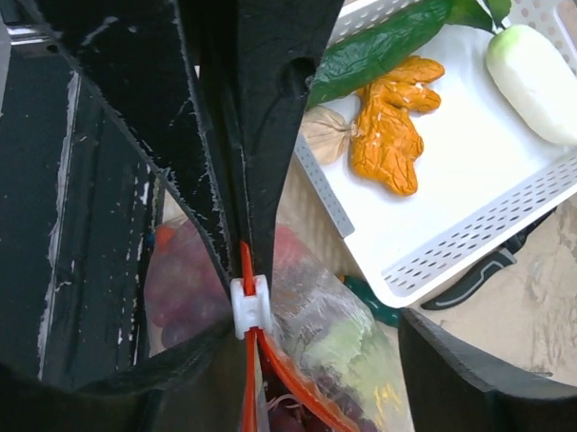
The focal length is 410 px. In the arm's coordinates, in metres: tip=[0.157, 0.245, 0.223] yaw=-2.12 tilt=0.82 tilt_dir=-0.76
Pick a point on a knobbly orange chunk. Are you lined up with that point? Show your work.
Knobbly orange chunk: at (392, 126)
Where the gripper would land if lowered straight down: (268, 270)
Offset right in the image ≈ 0.107 m
Offset up in the image ≈ 0.126 m
Image right, in the arm's axes = (cos(yaw), sin(yaw)) = (cos(-2.12), sin(-2.12)) = (-0.522, -0.853)
Image up, in the arm's axes = (-sin(yaw), cos(yaw)) = (0.853, -0.522)
Move = offset right * image right + offset up * image up = 0.107 * (-0.522, -0.853) + 0.126 * (0.853, -0.522) = (0.052, -0.157) m
Target = tip + move = (0.157, 0.245) + (0.052, -0.157) = (0.209, 0.088) m
Length of the move = sqrt(0.052^2 + (-0.157)^2) = 0.165 m
Lined up (within 0.02 m)? 0.165 >= 0.02, so no
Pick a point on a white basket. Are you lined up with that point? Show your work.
White basket: at (491, 226)
Where the gripper would land if lowered straight down: (268, 270)
Offset right in the image ≈ 0.178 m
Offset up in the image ≈ 0.036 m
Image right, in the arm's axes = (cos(yaw), sin(yaw)) = (cos(-2.12), sin(-2.12)) = (-0.522, -0.853)
Image up, in the arm's axes = (-sin(yaw), cos(yaw)) = (0.853, -0.522)
Move = offset right * image right + offset up * image up = 0.178 * (-0.522, -0.853) + 0.036 * (0.853, -0.522) = (-0.062, -0.171) m
Target = tip + move = (0.157, 0.245) + (-0.062, -0.171) = (0.095, 0.074) m
Length of the move = sqrt((-0.062)^2 + (-0.171)^2) = 0.182 m
Lined up (within 0.02 m)? 0.182 >= 0.02, so no
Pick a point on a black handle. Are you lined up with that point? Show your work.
Black handle: at (482, 273)
Where the gripper would land if lowered straight down: (268, 270)
Offset right in the image ≈ 0.199 m
Offset up in the image ≈ -0.006 m
Image right, in the arm's axes = (cos(yaw), sin(yaw)) = (cos(-2.12), sin(-2.12)) = (-0.522, -0.853)
Image up, in the arm's axes = (-sin(yaw), cos(yaw)) = (0.853, -0.522)
Move = offset right * image right + offset up * image up = 0.199 * (-0.522, -0.853) + (-0.006) * (0.853, -0.522) = (-0.109, -0.167) m
Target = tip + move = (0.157, 0.245) + (-0.109, -0.167) = (0.048, 0.078) m
Length of the move = sqrt((-0.109)^2 + (-0.167)^2) = 0.199 m
Lined up (within 0.02 m)? 0.199 >= 0.02, so no
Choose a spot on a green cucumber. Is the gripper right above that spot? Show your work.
Green cucumber: at (377, 44)
Where the gripper would land if lowered straight down: (268, 270)
Offset right in the image ≈ 0.080 m
Offset up in the image ≈ 0.183 m
Image right, in the arm's axes = (cos(yaw), sin(yaw)) = (cos(-2.12), sin(-2.12)) = (-0.522, -0.853)
Image up, in the arm's axes = (-sin(yaw), cos(yaw)) = (0.853, -0.522)
Move = offset right * image right + offset up * image up = 0.080 * (-0.522, -0.853) + 0.183 * (0.853, -0.522) = (0.114, -0.164) m
Target = tip + move = (0.157, 0.245) + (0.114, -0.164) = (0.271, 0.081) m
Length of the move = sqrt(0.114^2 + (-0.164)^2) = 0.200 m
Lined up (within 0.02 m)? 0.200 >= 0.02, so no
